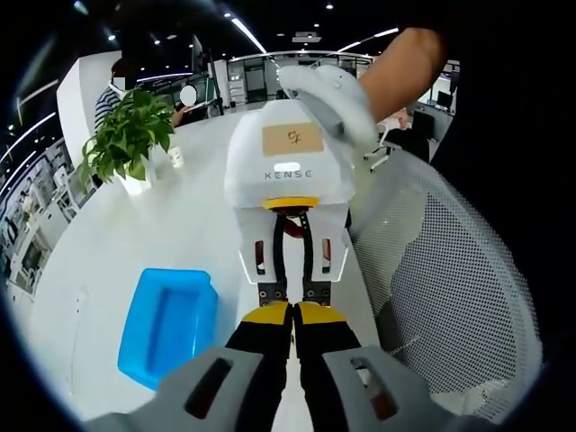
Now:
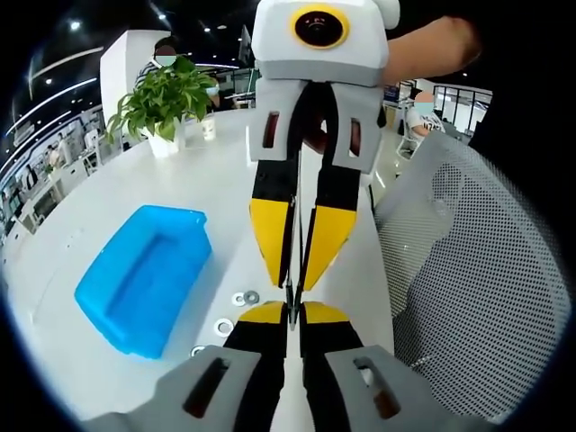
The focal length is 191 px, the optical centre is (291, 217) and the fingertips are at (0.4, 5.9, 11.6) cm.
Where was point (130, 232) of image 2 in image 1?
[143, 298]
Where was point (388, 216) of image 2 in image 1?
[362, 229]
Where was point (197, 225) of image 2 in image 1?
[203, 283]
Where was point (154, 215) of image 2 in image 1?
[159, 278]
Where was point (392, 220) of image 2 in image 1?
[366, 230]
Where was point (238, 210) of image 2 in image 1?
[229, 249]
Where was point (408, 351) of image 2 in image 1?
[391, 340]
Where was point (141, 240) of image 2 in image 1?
[155, 302]
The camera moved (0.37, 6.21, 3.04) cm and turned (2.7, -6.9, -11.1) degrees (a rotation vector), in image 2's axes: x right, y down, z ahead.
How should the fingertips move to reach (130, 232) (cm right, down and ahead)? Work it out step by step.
Same point in image 1: (143, 298)
Lens distortion: too large to triangulate
Depth by eye ≈ 18.3 cm
Right of the camera ≈ -21.3 cm
Down from the camera ≈ 2.1 cm
From the fingertips = (right, down, depth) − fingertips = (-21.3, 2.1, 18.3) − (0.4, 5.9, 11.6) = (-21.7, -3.8, 6.7) cm
If I closed now, would that point be between the fingertips? no
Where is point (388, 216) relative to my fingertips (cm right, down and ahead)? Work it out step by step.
Same point in image 1: (362, 229)
Lens distortion: small
Corrected for the turn = (362, 229) rotated by (-2.7, 6.9, 11.1) degrees = (385, 256)
Disparity in y = 256 − 216 = 40 px
Pixels from centre = 256 − 217 = 39 px
Depth = (focal length × move down − pixels from centre × move ahead) ÷ disparity = (191 × 6.21 − 39 × 3.04) ÷ 40 = (1186.11 − 118.56) ÷ 40 = 1067.55 ÷ 40 = 26.7 cm
Right of the camera ≈ 14.9 cm
Down from the camera ≈ -0.1 cm
From the fingertips = (right, down, depth) − fingertips = (14.9, -0.1, 26.7) − (0.4, 5.9, 11.6) = (14.5, -6.0, 15.1) cm
If I closed now, would that point be between the fingertips? no
